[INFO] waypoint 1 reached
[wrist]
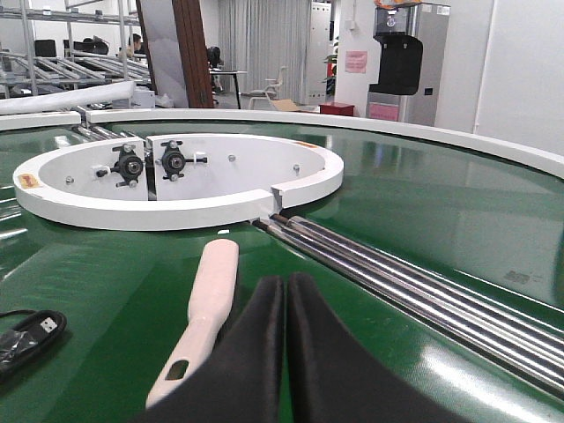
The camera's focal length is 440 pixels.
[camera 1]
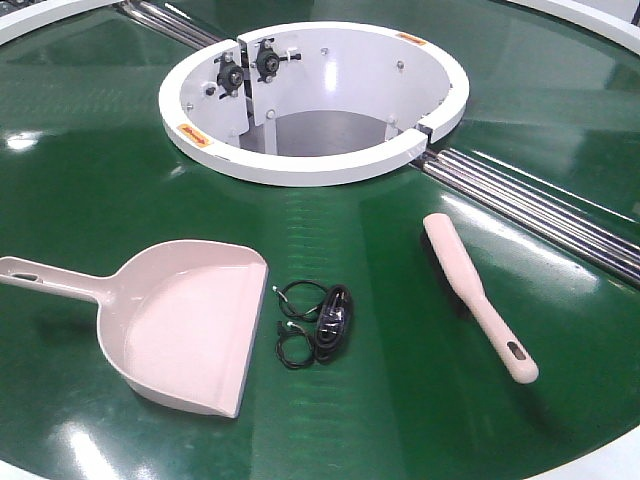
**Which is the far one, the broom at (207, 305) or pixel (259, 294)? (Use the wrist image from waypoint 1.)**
broom at (207, 305)

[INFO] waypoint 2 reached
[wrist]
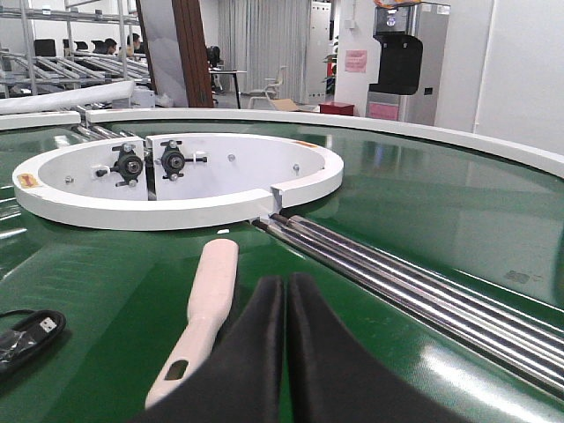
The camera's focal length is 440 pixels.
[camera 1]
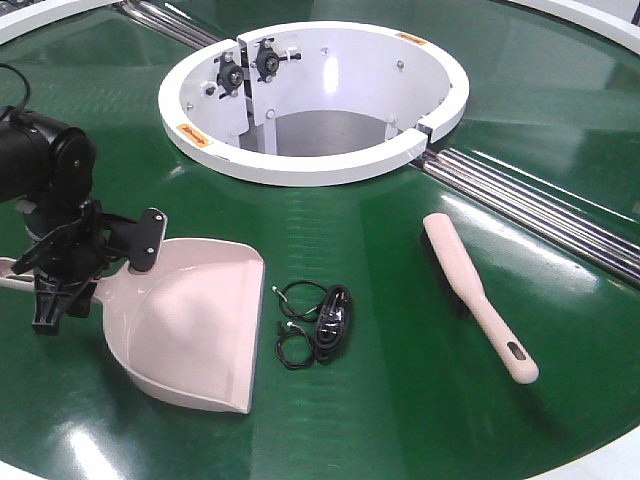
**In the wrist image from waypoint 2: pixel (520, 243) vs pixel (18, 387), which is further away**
pixel (520, 243)

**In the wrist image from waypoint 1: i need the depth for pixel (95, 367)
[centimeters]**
37.1

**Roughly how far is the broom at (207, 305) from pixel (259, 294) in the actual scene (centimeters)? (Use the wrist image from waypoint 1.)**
25.9

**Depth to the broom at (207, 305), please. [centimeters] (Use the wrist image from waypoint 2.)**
35.4

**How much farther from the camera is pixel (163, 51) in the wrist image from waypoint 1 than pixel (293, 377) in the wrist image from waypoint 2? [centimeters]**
207.9

